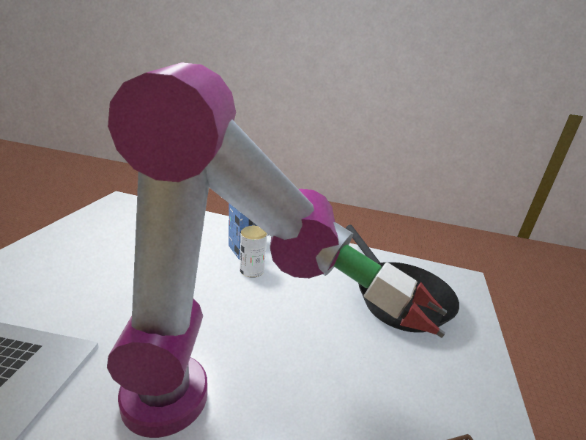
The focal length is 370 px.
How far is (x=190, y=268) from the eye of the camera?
48.3 centimetres

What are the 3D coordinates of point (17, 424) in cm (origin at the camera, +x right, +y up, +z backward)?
(-41.6, -30.9, -55.6)

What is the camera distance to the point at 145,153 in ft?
1.218

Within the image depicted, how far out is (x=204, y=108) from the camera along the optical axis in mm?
350

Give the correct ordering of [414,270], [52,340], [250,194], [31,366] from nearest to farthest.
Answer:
[250,194], [31,366], [52,340], [414,270]

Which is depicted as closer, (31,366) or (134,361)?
(134,361)

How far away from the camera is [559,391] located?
1.676m

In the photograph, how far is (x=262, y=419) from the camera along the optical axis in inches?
24.13

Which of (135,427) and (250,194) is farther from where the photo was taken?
(135,427)

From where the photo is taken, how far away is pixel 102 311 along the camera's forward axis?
2.619 feet

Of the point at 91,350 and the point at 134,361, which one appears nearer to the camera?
the point at 134,361

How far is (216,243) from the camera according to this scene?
1.083 meters

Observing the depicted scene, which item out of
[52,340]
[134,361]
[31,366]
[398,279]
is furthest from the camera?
[52,340]

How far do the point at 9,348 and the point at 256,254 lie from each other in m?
0.514

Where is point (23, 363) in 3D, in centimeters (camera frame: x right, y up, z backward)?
(-47.7, -25.3, -65.0)

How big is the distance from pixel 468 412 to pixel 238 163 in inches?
23.79

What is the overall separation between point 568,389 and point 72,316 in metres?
2.037

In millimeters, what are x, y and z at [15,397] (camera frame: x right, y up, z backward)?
(-448, -286, -594)

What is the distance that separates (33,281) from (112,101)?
72.1 centimetres

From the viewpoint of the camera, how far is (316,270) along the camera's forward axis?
1.911 ft

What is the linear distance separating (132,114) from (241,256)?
61.5 cm

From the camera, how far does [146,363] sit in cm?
50.8

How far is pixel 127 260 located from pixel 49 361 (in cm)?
34.3
